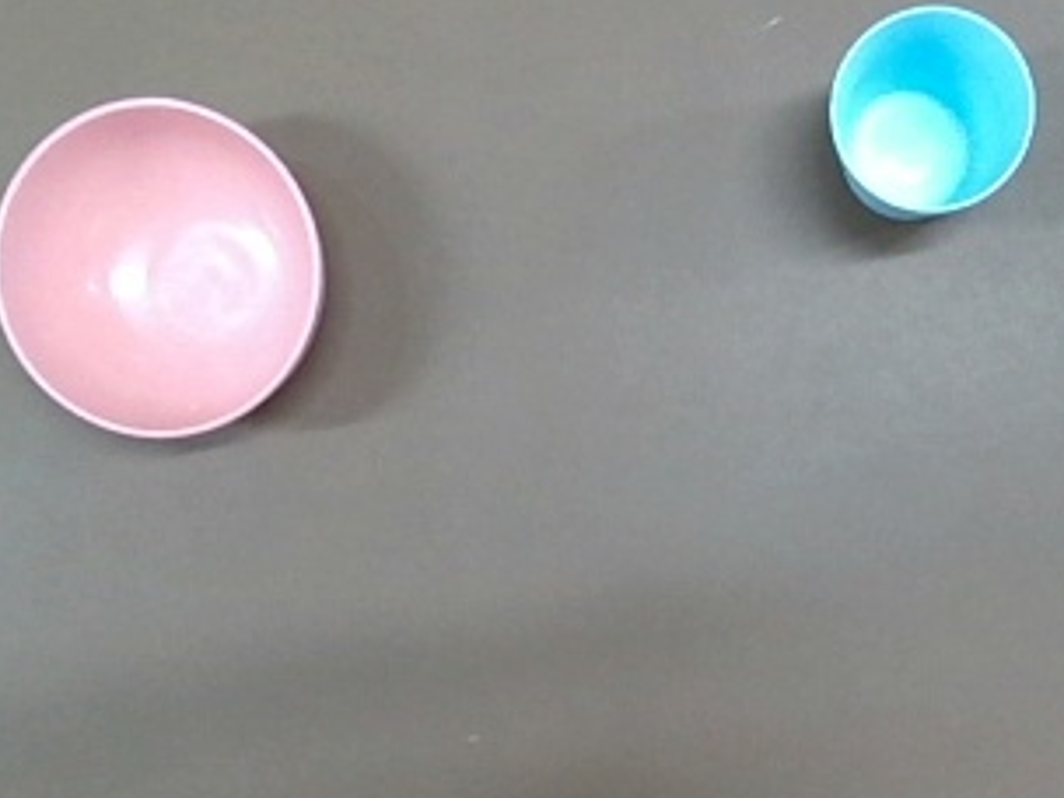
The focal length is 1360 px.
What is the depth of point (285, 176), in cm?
54.9
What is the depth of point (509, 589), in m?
0.599
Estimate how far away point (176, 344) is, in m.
0.581
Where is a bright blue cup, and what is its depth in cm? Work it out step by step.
Position in the image: (936, 106)
Opposite edges: (900, 12), (965, 208)
Size in the image = sqrt((965 - 900)^2 + (208 - 12)^2) = 206 px
Real size ≈ 8.1 cm
Depth = focal length * real size / size in the image = 1360 * 8.1 / 206 = 53.5 cm
